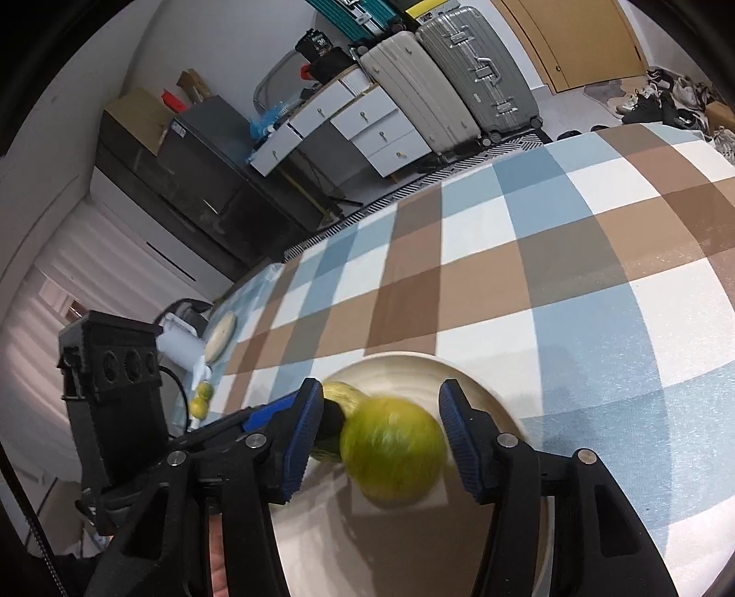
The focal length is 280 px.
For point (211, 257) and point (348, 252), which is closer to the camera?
point (348, 252)

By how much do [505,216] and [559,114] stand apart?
1601mm

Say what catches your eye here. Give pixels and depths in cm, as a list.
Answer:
- white appliance [182, 347]: 89.8 cm
- round pale dish [221, 335]: 82.1 cm
- smoother yellow-green fruit [393, 448]: 12.0 cm

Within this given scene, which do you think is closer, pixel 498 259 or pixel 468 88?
pixel 498 259

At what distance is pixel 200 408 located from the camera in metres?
0.604

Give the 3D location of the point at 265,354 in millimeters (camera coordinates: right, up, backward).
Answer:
(-151, -48, -348)

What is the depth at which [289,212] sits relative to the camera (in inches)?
72.91

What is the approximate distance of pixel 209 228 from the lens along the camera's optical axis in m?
2.110

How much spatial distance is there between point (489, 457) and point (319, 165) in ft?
7.524

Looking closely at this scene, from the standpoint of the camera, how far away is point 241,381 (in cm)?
35.5

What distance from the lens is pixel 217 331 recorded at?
0.881 meters

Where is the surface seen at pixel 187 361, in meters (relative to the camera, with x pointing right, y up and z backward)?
(-0.765, -0.171, -0.916)

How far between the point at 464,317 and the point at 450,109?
1434 millimetres

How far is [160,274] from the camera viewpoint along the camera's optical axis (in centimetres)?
258.3

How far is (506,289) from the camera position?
17.3 centimetres

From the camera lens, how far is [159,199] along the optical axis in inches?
72.62

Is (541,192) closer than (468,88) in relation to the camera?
Yes
